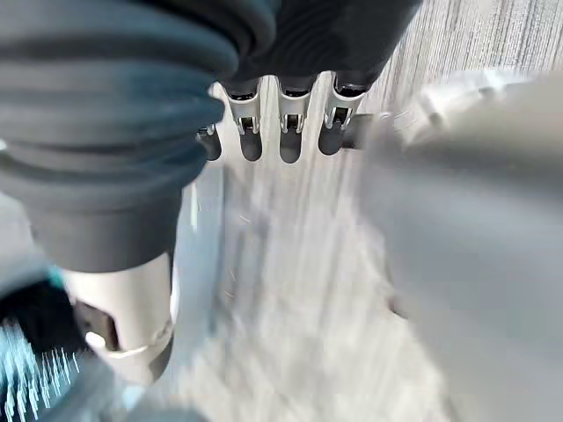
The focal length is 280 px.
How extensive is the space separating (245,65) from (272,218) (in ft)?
1.915

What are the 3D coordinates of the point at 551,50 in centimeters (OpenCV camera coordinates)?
(45.0, -27.4, 42.4)

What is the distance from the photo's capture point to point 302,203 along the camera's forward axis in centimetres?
62.0

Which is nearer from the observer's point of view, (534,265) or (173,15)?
(173,15)

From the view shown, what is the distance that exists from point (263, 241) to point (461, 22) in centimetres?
54.8

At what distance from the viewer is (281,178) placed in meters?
0.622

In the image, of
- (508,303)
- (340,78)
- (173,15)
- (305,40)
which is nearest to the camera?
(173,15)

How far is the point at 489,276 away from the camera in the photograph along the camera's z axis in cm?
14.8

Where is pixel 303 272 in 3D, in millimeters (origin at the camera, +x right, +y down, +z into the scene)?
(88, 119, 664)

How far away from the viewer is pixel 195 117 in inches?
2.06

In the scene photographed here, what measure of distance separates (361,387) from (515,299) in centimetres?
66.8

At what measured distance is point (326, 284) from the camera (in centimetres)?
65.1

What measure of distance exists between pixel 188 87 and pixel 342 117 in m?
0.108

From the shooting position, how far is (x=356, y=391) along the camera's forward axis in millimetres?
697

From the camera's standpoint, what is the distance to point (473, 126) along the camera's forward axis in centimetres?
13.9

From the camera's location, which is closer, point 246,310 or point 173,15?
point 173,15

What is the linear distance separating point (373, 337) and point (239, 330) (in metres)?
0.352

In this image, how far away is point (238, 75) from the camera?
8.1cm

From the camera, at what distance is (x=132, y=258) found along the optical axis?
2.09 inches

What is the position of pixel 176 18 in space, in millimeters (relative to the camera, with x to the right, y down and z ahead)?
(-14, -31, 42)

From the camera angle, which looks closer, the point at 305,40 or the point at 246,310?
the point at 305,40

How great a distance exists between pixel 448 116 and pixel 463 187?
40 mm

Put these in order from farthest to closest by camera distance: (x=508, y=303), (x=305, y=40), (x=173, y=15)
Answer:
1. (x=508, y=303)
2. (x=305, y=40)
3. (x=173, y=15)
